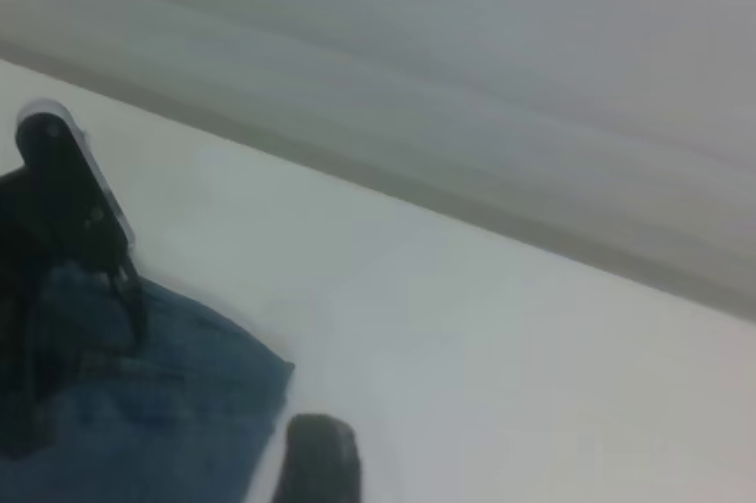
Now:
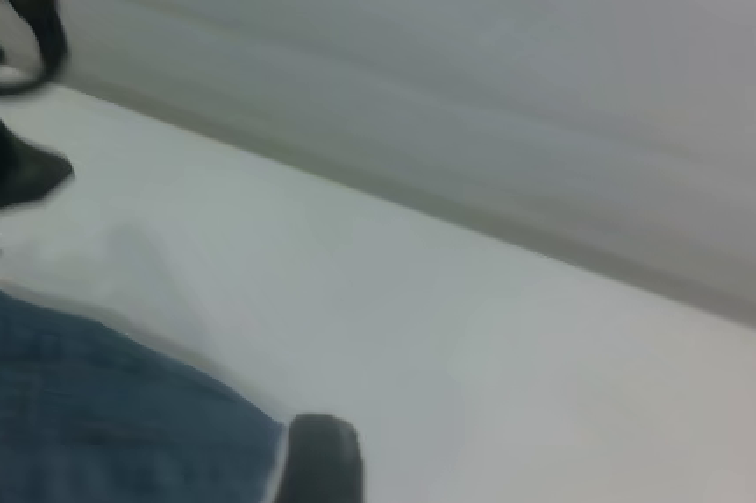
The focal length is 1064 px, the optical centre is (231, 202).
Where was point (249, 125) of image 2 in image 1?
[203, 100]
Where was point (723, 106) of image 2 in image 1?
[676, 81]
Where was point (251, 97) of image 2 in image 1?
[205, 71]
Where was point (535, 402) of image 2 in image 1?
[489, 378]
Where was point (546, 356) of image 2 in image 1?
[499, 333]
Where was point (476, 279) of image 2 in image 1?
[430, 256]
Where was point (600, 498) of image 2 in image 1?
[552, 474]
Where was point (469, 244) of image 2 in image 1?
[423, 220]
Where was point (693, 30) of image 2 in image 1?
[648, 5]
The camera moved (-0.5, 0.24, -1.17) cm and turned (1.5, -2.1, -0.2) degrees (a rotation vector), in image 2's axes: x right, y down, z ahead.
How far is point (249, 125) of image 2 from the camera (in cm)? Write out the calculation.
Same point in image 1: (203, 100)
Lens distortion: small
With the camera's turn undone = (203, 100) rotated by (-1.5, 2.1, 0.2) degrees = (242, 128)
Shift in x = 242 − 249 = -7 px, too small to triangulate
Depth by eye ≈ 79.9 cm
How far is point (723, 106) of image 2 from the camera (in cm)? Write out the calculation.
Same point in image 1: (676, 81)
Lens distortion: small
With the camera's turn undone = (676, 81) rotated by (-1.5, 2.1, 0.2) degrees = (722, 109)
Shift in y = 109 − 106 = 3 px, too small to triangulate
Depth by eye ≈ 62.3 cm
